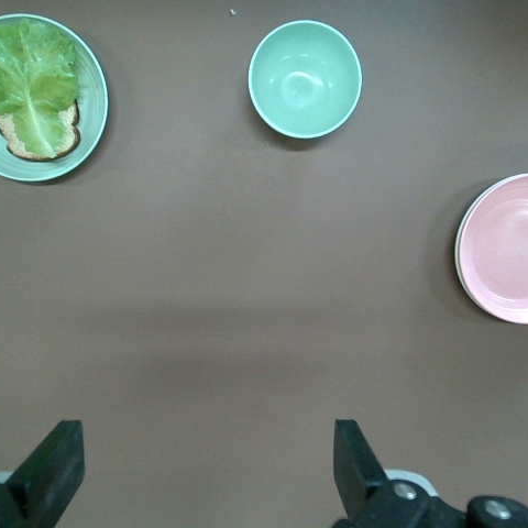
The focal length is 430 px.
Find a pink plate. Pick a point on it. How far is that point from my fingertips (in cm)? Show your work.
Where the fingertips would meet: pixel (209, 429), depth ≈ 16.4 cm
Pink plate: pixel (520, 242), depth ≈ 57.2 cm
Forward = object depth − fingertip depth = 57.2 − 16.4 = 40.8 cm
Right of the fingertips ≈ 39.5 cm
Down from the fingertips ≈ -9.8 cm
Straight-line distance = √(forward² + right² + down²) = √(40.8² + 39.5² + (-9.8)²) = 57.6 cm
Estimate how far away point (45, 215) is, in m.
0.564
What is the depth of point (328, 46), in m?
0.518
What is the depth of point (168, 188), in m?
0.562
